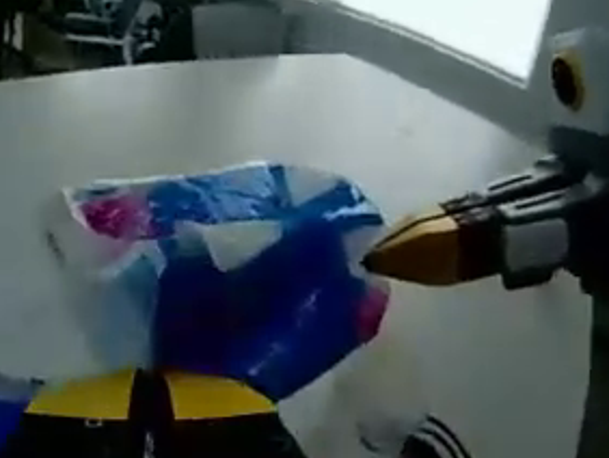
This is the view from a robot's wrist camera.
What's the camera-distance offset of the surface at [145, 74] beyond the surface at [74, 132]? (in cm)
~27.6 cm
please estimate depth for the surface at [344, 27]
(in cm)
~217.2 cm
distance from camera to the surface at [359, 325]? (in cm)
~19.7 cm
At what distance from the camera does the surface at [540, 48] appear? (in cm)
~171.7 cm
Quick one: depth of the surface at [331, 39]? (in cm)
~223.8 cm
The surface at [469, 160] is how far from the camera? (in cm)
~106.8 cm
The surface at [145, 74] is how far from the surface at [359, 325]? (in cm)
~89.9 cm
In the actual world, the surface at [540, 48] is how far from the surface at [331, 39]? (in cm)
~108.7 cm
